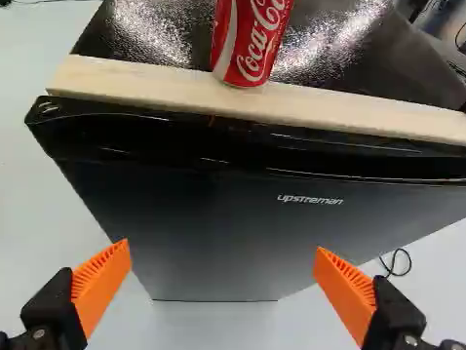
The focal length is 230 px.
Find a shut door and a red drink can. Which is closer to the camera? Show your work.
Shut door: at (226, 223), depth ≈ 29.1 cm
Red drink can: at (258, 19), depth ≈ 16.9 cm
Comparison: 16.9 < 29.1
Closer: red drink can
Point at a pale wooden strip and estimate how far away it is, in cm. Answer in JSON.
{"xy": [264, 103], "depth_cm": 21.1}
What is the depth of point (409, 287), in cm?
102.8
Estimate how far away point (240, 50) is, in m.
0.19
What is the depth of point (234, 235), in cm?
32.4
